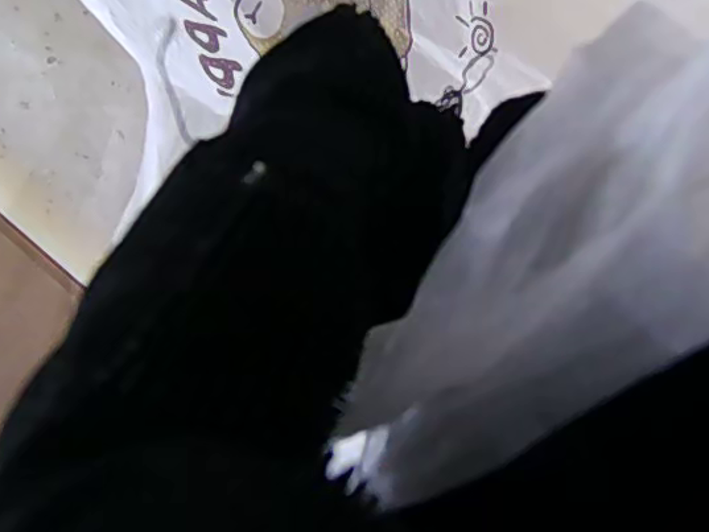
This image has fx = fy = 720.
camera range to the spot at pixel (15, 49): 58.3 cm
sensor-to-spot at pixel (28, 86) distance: 57.3 cm
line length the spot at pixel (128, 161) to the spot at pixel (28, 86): 10.4 cm
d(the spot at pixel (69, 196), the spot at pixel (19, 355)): 12.1 cm
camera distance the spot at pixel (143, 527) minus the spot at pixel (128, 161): -50.9 cm
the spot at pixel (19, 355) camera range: 50.7 cm
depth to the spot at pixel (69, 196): 54.7 cm
